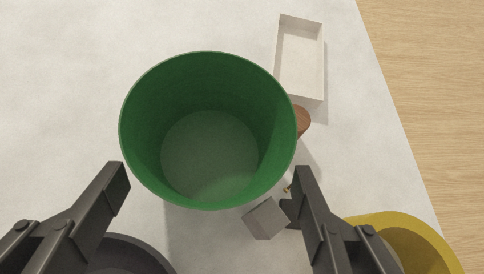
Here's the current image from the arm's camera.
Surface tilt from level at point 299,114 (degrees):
0
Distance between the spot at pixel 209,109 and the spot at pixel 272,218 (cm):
13.6
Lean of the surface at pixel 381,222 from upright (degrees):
90
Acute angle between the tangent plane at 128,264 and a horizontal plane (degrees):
34
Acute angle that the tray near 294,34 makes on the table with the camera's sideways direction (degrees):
82
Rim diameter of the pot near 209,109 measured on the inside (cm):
12.6
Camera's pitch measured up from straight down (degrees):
25
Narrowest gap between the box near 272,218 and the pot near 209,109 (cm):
0.8
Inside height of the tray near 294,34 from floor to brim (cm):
1.7
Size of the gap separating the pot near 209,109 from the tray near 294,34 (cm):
3.8
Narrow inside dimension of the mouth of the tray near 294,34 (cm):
5.9
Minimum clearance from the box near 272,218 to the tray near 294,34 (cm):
12.2
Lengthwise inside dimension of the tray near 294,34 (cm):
12.2
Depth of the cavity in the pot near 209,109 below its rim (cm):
7.4
